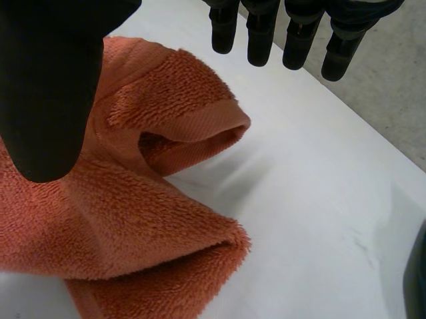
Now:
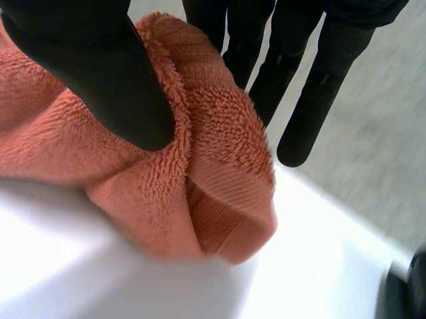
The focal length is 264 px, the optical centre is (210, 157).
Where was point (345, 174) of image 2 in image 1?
[411, 120]
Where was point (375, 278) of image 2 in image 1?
[417, 223]
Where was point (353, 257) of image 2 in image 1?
[402, 204]
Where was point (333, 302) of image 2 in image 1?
[380, 243]
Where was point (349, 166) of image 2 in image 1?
[418, 112]
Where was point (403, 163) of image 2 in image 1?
out of view
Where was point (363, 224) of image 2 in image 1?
[416, 167]
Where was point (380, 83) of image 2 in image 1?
out of view
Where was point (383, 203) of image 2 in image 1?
out of view
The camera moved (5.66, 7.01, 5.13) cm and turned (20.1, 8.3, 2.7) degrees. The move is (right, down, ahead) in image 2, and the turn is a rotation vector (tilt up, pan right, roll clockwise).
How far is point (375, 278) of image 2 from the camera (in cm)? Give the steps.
Match in image 1: (417, 223)
Lens distortion: small
Without the rotation = (417, 223) rotated by (-20.1, -8.3, -2.7) degrees = (391, 312)
Shift in y = 312 - 278 = 34 px
Pixels from centre = 312 - 157 = 155 px
Depth = (focal length × move down - pixels from centre × move ahead) / shift = (264 × 7.01 - 155 × 5.13) / 34 = (1850.64 - 795.15) / 34 = 1055.49 / 34 = 31.0 cm
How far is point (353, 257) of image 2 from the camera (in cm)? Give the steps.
Match in image 1: (402, 204)
Lens distortion: small
Without the rotation = (402, 204) rotated by (-20.1, -8.3, -2.7) degrees = (372, 291)
Shift in y = 291 - 257 = 34 px
Pixels from centre = 291 - 157 = 134 px
Depth = (focal length × move down - pixels from centre × move ahead) / shift = (264 × 7.01 - 134 × 5.13) / 34 = (1850.64 - 687.42) / 34 = 1163.22 / 34 = 34.2 cm
